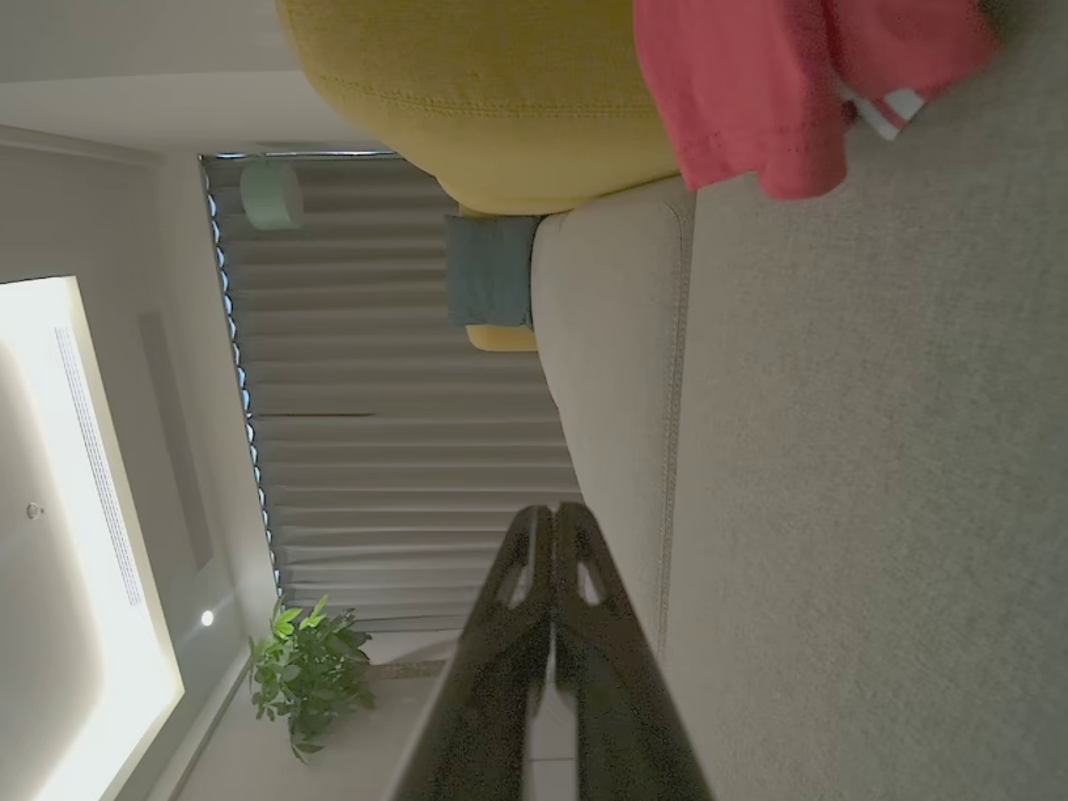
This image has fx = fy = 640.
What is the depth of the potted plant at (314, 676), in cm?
356.3
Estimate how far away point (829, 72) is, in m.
0.15
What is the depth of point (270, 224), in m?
3.22
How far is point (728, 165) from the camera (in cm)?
24.7
